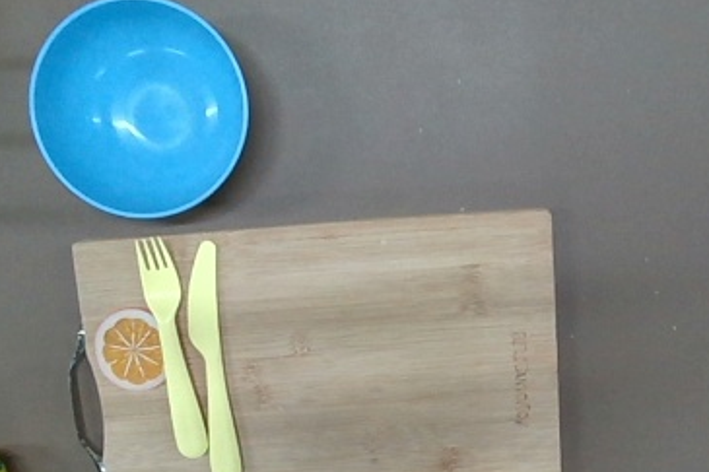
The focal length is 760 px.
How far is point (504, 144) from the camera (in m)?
0.52
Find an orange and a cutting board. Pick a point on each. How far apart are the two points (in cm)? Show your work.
Orange: pixel (127, 348), depth ~ 52.3 cm
Cutting board: pixel (389, 344), depth ~ 52.7 cm
Difference across the image ~ 18.3 cm
Depth difference = 52.7 - 52.3 = 0.4 cm
Distance = sqrt(difference across the image**2 + depth difference**2) = sqrt(18.3**2 + 0.4**2) = 18.3 cm
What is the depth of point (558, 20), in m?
0.51
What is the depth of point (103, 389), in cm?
53.1
